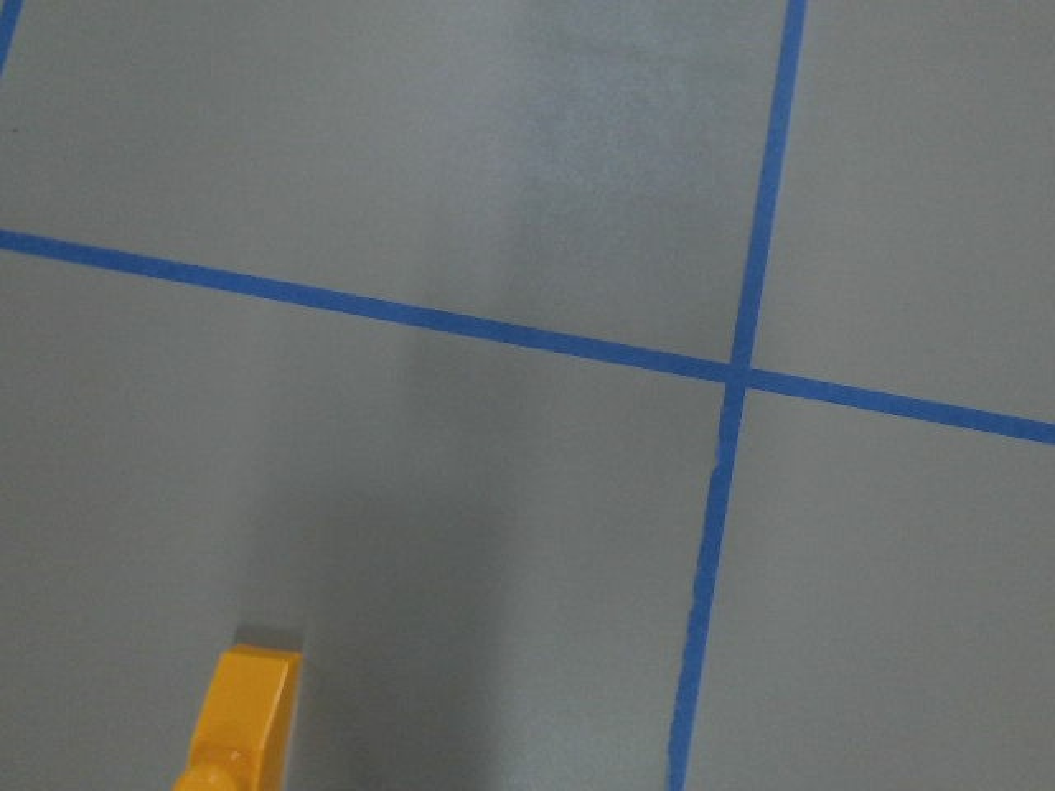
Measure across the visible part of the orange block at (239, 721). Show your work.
Actual size ≈ 3.9 cm
Edges: (200, 715), (288, 730)
Apparent size = √((288 - 200)² + (730 - 715)²) = 89 px
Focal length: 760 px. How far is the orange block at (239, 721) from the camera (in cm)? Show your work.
Distance = focal length × actual size / apparent size = 760 × 3.9 / 89 = 33.3 cm
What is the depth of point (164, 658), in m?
0.355
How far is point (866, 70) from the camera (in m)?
0.389
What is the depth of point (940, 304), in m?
0.375
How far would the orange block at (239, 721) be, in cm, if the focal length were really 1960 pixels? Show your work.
Distance = focal length × actual size / apparent size = 1960 × 3.9 / 89 = 85.9 cm
